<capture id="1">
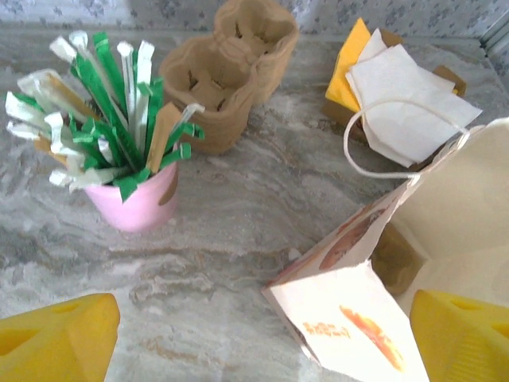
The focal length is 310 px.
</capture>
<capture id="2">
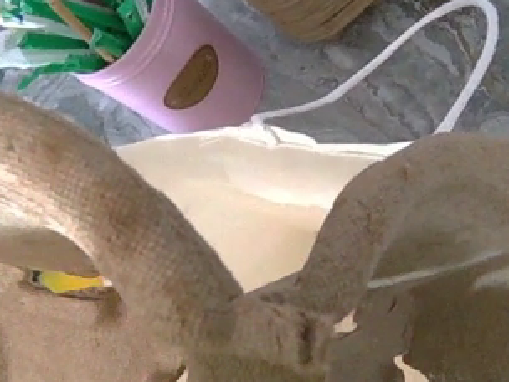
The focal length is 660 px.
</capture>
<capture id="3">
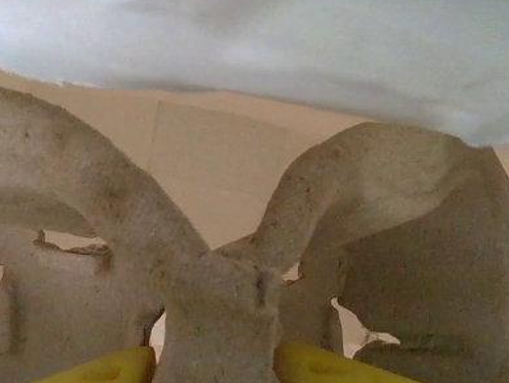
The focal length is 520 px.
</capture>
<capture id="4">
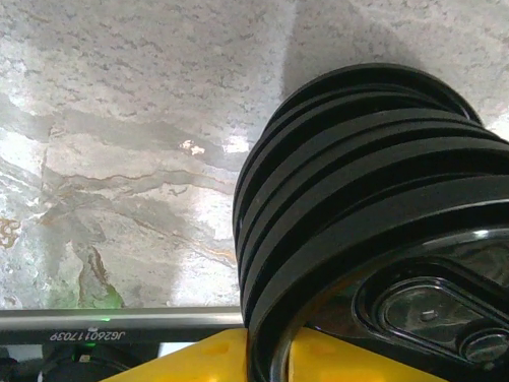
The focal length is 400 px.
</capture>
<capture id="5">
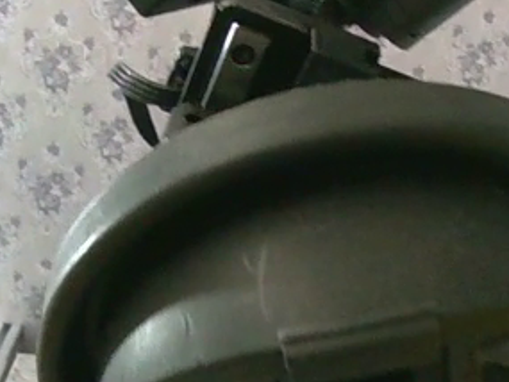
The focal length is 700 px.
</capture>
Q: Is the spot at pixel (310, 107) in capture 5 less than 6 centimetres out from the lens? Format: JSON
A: {"answer": false}
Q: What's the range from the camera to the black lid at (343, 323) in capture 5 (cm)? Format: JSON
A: {"answer_cm": 7.0}
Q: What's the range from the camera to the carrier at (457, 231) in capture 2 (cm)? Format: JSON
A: {"answer_cm": 10.1}
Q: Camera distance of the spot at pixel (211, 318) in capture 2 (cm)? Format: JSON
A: {"answer_cm": 6.6}
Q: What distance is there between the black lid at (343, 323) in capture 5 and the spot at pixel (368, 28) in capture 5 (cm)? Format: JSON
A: {"answer_cm": 17.3}
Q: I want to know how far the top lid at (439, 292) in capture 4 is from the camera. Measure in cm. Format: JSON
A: {"answer_cm": 9.8}
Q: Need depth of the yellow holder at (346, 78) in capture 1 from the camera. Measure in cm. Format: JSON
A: {"answer_cm": 49.3}
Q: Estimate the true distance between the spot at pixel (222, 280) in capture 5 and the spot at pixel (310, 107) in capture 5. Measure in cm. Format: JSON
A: {"answer_cm": 2.2}
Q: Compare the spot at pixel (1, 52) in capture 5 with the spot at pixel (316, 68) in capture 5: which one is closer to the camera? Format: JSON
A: {"answer": "spot at pixel (316, 68) in capture 5"}
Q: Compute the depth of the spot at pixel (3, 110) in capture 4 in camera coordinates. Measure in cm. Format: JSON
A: {"answer_cm": 17.2}
